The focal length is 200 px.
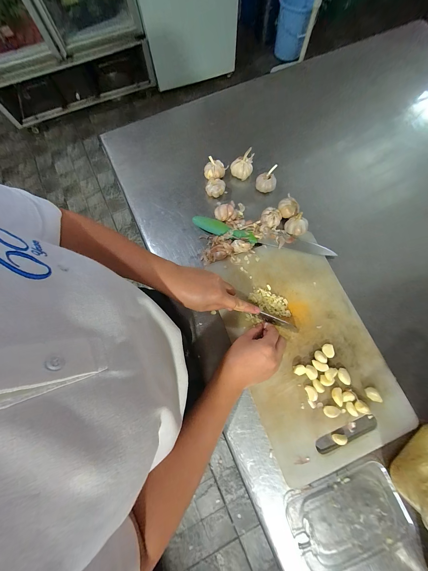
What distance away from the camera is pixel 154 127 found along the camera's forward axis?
0.541 m

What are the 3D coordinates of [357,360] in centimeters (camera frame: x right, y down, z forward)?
(26.4, 13.8, 36.8)

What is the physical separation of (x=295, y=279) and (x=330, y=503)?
14.29 inches

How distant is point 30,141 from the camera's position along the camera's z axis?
1.818m

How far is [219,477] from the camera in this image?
106.6 cm

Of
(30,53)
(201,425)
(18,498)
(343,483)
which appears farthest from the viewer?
(30,53)

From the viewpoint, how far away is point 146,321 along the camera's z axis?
0.777ft

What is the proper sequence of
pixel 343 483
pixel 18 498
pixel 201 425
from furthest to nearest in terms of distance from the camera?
pixel 343 483 → pixel 201 425 → pixel 18 498

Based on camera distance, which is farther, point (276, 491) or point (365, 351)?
point (365, 351)

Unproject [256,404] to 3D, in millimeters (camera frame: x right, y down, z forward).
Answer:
(74, 205, 345)

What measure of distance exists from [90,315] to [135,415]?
9.5cm

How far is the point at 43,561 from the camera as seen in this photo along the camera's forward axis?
11.4 cm

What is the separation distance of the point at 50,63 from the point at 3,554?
8.055 ft

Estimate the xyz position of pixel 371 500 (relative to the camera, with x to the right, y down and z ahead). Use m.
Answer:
(0.239, 0.327, 0.304)

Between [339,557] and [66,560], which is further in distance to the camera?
[339,557]

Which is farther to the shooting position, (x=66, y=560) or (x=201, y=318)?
(x=201, y=318)

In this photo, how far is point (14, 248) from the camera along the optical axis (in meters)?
0.162

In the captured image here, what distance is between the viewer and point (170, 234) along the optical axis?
1.482ft

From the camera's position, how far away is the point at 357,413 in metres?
0.337

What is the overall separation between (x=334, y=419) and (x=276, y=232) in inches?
14.21

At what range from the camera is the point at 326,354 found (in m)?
0.361

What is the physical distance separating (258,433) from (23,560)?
31.3cm

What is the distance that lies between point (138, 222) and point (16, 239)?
309mm
